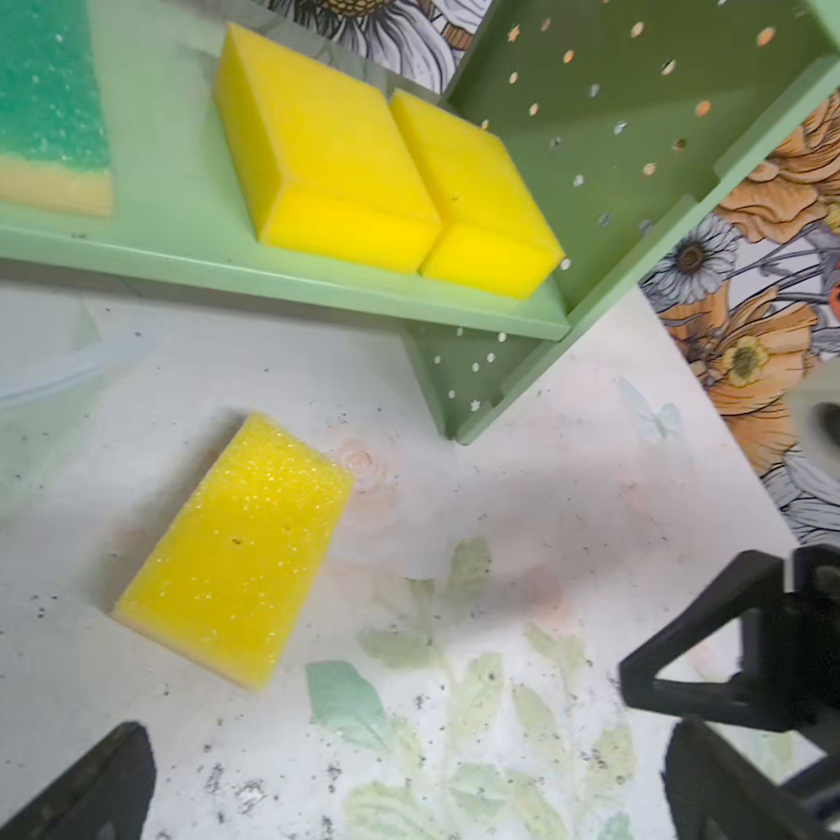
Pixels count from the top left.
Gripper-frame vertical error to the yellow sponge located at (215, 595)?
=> Down 6.6 cm.
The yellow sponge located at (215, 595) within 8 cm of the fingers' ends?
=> No.
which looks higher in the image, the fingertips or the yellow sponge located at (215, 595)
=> The yellow sponge located at (215, 595).
